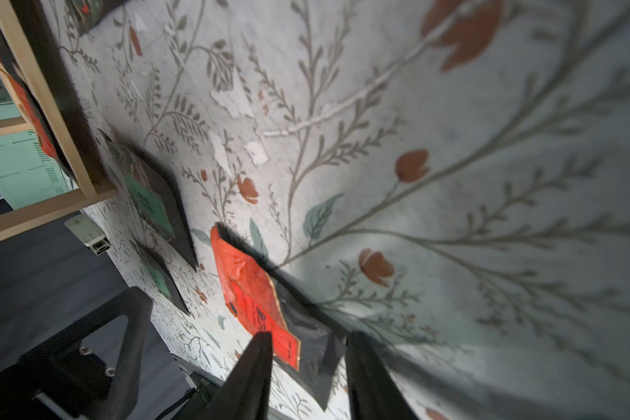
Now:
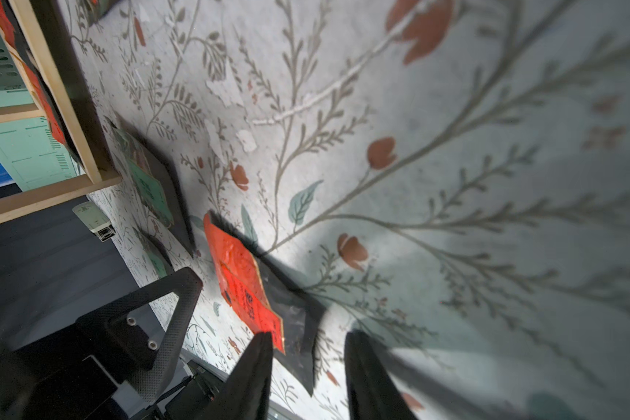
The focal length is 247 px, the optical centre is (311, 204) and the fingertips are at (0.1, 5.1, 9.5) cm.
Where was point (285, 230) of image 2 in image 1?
[299, 245]
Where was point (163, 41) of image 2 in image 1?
[162, 50]
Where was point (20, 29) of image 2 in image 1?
[5, 41]
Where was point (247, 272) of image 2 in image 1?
[262, 292]
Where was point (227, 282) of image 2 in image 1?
[234, 296]
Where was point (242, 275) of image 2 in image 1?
[255, 294]
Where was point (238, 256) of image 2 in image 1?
[252, 275]
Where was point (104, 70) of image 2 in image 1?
[96, 81]
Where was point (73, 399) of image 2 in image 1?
out of view
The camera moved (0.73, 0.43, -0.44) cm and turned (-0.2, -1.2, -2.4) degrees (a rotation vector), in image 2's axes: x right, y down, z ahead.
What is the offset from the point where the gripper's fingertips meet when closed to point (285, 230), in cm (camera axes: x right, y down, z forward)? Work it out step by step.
Match in image 1: (299, 245)
Lens distortion: small
Corrected for the turn = (299, 245) rotated by (0.2, 1.2, 2.4) degrees = (302, 244)
Parallax in x = 302 - 285 = 17 px
Pixels from centre = 302 - 311 = -9 px
Depth = (focal length * move right - pixels from centre * move ahead) / parallax = (247 * 0.73 - (-9) * (-0.44)) / 17 = (180.31 - 3.96) / 17 = 176.35 / 17 = 10.4 cm
Right of the camera = (x - centre x) * depth / focal length = (285 - 311) * 10.4 / 247 = -1.1 cm
Down from the camera = (y - centre y) * depth / focal length = (230 - 204) * 10.4 / 247 = 1.1 cm
From the fingertips = (right, down, depth) - fingertips = (-1.1, 1.1, 10.4) - (0.1, 5.1, 9.5) = (-1.2, -4.0, 0.9) cm
Between the fingers? no
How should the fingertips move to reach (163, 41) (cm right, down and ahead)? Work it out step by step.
Match in image 1: (162, 50)
Lens distortion: small
Corrected for the turn = (162, 50) rotated by (0.2, 1.2, 2.4) degrees = (175, 45)
Parallax in x = 175 - 163 = 12 px
Pixels from centre = 175 - 311 = -136 px
Depth = (focal length * move right - pixels from centre * move ahead) / parallax = (247 * 0.73 - (-136) * (-0.44)) / 12 = (180.31 - 59.84) / 12 = 120.47 / 12 = 10.0 cm
Right of the camera: about -6.0 cm
Down from the camera: about -6.2 cm
From the fingertips = (right, down, depth) - fingertips = (-6.0, -6.2, 10.0) - (0.1, 5.1, 9.5) = (-6.1, -11.3, 0.5) cm
Between the fingers? no
